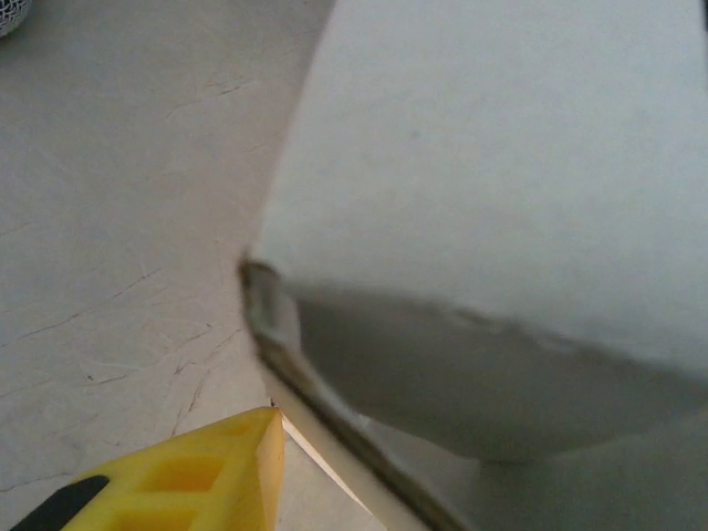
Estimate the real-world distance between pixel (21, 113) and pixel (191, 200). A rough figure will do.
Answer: 6 centimeters
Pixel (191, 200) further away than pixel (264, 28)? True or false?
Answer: false
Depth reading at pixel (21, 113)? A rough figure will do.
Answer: 15 centimeters
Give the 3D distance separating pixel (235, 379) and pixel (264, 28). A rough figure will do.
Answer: 15 centimeters
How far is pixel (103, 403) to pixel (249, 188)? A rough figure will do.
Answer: 9 centimeters
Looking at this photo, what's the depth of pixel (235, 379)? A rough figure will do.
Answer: 14 centimeters
